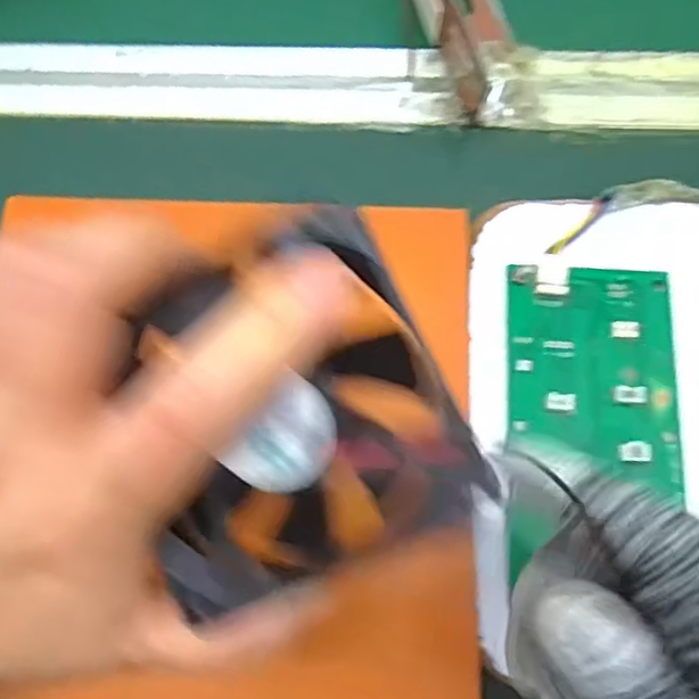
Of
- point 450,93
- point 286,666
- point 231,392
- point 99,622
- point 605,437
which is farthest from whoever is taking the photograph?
point 450,93

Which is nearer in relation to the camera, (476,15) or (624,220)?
(624,220)

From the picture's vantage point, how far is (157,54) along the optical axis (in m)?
0.34

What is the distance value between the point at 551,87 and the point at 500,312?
12.5 cm

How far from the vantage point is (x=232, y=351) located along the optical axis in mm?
131

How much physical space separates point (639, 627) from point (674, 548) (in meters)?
0.02

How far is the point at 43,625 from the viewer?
0.15 m

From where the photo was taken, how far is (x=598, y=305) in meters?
0.29

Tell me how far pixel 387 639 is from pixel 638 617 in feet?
0.35

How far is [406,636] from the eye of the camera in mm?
251

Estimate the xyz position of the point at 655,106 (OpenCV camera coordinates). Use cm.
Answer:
(14.1, -11.4, 34.0)

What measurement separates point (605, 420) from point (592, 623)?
0.413ft

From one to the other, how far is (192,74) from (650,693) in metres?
0.32

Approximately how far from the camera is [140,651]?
0.17 metres

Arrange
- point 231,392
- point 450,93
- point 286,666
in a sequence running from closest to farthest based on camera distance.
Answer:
1. point 231,392
2. point 286,666
3. point 450,93

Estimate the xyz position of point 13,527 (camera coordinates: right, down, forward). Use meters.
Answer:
(-0.074, 0.039, 0.141)

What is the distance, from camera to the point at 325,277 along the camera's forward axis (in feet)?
0.47

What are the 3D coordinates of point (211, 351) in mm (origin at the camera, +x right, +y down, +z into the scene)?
(-27, 0, 129)

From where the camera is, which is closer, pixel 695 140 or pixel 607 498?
pixel 607 498

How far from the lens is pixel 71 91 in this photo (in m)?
0.35

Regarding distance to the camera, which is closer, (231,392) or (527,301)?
(231,392)

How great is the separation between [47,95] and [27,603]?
0.29 metres

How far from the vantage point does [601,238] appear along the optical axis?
0.30 meters
